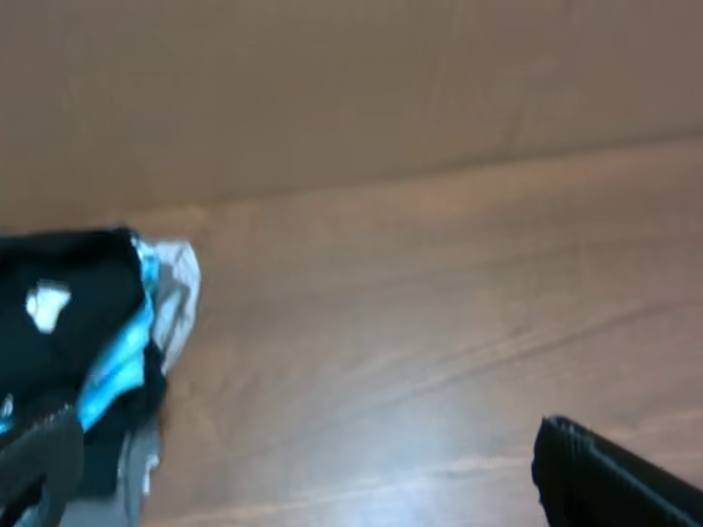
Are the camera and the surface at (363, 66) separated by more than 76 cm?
No.
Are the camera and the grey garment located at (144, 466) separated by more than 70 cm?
No.
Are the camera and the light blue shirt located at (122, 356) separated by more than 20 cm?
Yes.
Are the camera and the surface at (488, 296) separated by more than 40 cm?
Yes.
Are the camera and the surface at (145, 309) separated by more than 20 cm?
Yes.
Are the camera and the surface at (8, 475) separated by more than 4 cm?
Yes.
